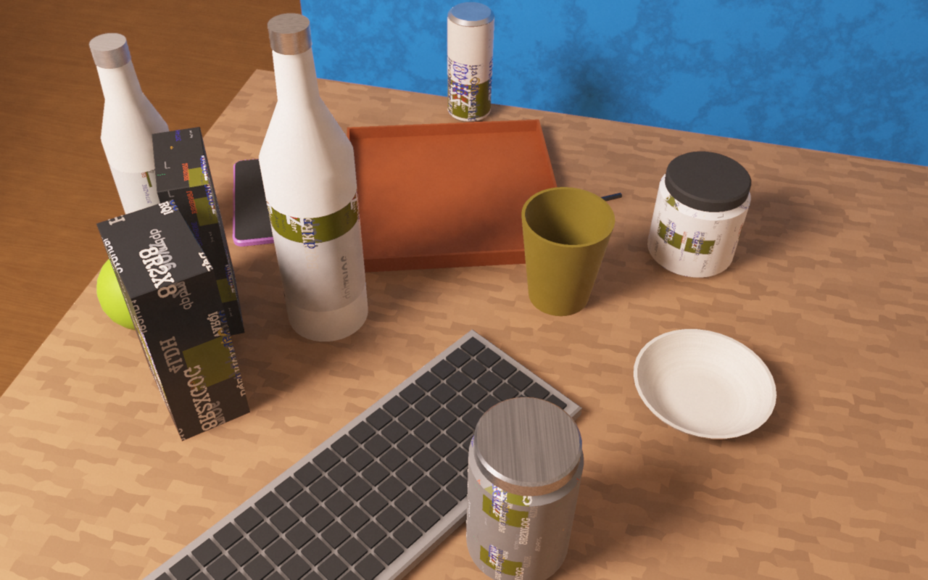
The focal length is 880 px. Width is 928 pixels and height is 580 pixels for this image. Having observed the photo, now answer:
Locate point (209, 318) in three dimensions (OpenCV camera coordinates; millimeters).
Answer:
(-193, 22, 671)

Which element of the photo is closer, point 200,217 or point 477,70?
point 200,217

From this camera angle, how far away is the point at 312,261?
2.462ft

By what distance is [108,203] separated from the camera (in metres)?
2.331

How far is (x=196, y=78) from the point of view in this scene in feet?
9.084

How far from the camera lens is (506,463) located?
0.570 meters

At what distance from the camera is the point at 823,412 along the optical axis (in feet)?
2.530

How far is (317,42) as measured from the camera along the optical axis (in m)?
1.333

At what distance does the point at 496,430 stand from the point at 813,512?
0.292 m

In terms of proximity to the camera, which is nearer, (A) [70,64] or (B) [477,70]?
(B) [477,70]

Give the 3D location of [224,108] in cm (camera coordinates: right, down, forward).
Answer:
(-71.9, -54.5, 265.4)

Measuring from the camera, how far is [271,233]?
3.007ft

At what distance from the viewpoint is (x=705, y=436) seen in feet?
2.356

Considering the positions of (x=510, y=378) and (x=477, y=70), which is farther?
(x=477, y=70)

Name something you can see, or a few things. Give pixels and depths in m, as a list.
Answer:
- cup [563, 264]: 0.789 m
- jar [523, 489]: 0.563 m

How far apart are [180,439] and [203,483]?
0.169 feet

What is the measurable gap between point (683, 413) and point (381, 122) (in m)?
0.527

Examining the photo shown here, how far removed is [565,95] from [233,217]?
0.570m
